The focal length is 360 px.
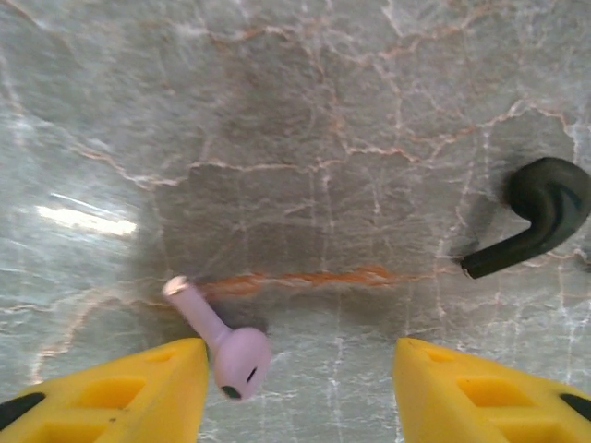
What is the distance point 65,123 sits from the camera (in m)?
0.073

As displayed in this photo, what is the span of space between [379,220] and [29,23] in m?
0.080

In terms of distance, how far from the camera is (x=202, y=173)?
7.9 cm

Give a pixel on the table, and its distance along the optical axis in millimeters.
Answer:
[305,212], 84 millimeters

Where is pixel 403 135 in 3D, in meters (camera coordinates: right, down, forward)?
(0.023, -0.018, 0.079)

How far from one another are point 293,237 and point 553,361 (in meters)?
0.089

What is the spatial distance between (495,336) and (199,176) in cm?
9.1

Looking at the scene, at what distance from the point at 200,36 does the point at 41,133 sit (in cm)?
3.8

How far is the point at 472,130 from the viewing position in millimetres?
79

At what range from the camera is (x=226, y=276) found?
0.290 ft

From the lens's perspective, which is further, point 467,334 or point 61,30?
point 467,334

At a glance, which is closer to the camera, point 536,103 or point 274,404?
point 536,103

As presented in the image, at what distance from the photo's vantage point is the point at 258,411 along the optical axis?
0.106 metres

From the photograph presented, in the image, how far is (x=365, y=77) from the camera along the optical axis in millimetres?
74

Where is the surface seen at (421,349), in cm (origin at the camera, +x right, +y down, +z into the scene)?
(2.8, 3.0, 8.1)

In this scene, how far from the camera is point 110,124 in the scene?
0.241 feet

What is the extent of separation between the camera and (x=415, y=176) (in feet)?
0.270
